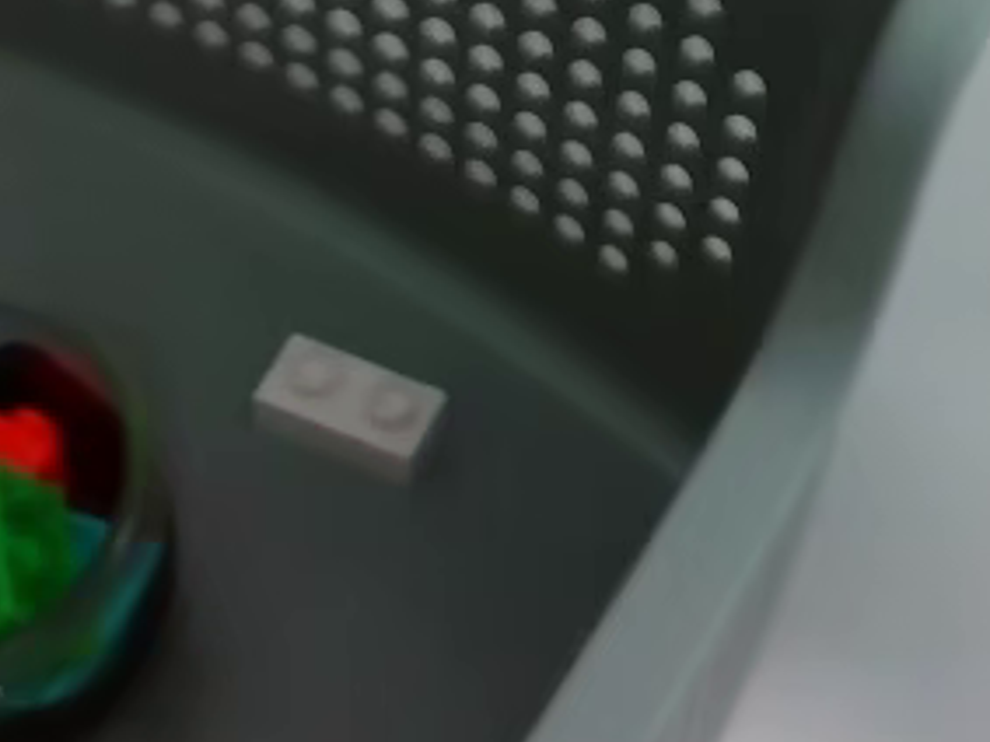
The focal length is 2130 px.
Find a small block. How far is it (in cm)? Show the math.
Pixel: (320, 397)
Endpoints: (267, 375), (429, 441)
Apparent size = √((429 − 267)² + (441 − 375)²) = 175 px
Actual size ≈ 3.2 cm
Distance = focal length × actual size / apparent size = 2130 × 3.2 / 175 = 38.9 cm
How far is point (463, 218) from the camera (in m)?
0.395
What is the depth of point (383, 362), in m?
0.395
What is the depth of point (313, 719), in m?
0.353
